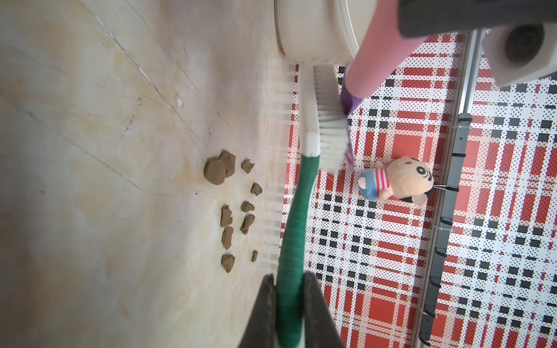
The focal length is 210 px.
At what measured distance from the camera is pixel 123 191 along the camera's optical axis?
12.8 centimetres

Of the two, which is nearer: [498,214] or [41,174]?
[41,174]

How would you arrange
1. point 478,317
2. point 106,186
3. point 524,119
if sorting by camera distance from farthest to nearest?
point 478,317, point 524,119, point 106,186

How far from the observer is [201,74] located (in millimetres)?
186

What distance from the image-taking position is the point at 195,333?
0.739 feet

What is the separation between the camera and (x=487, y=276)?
555 mm

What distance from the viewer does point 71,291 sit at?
0.11m

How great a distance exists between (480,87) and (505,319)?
0.60m

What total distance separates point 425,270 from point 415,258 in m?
0.04

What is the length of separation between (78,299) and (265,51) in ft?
1.11

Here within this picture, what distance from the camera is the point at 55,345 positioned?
0.341 ft

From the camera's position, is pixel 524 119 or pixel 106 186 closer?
pixel 106 186

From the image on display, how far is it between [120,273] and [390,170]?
1.810 feet

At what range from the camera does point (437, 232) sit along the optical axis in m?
0.55

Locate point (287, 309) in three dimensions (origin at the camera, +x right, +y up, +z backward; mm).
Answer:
(4, -46, -76)

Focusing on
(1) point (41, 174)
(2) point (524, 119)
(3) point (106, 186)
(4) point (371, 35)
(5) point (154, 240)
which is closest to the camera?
(4) point (371, 35)

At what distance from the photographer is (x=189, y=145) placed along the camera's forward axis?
182mm

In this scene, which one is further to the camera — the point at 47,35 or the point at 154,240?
the point at 154,240

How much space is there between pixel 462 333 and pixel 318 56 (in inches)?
32.00

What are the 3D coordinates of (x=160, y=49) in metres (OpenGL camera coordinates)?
(-0.078, 0.077, -0.141)

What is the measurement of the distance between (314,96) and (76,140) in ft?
0.42

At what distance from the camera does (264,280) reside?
3.46 inches

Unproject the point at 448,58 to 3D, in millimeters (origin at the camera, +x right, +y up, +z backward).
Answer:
(450, 284, -529)
